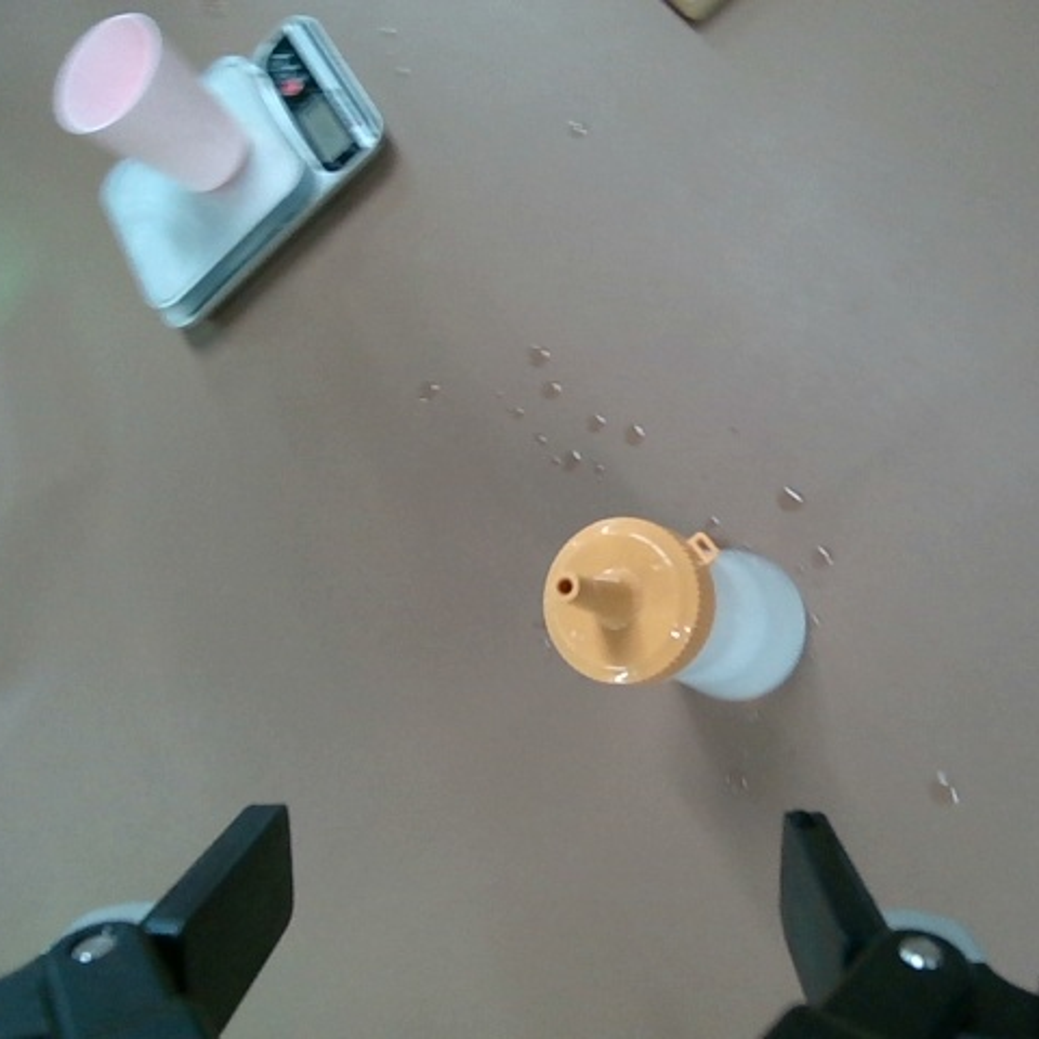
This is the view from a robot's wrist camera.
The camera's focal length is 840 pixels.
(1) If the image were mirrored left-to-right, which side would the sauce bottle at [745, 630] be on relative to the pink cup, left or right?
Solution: left
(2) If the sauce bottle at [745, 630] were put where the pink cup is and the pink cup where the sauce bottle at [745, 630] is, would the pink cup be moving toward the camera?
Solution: yes
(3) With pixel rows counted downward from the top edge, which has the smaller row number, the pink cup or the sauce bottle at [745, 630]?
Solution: the pink cup
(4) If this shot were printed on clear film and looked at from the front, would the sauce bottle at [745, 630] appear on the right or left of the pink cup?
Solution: right
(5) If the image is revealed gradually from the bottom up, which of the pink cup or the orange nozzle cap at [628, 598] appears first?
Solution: the orange nozzle cap
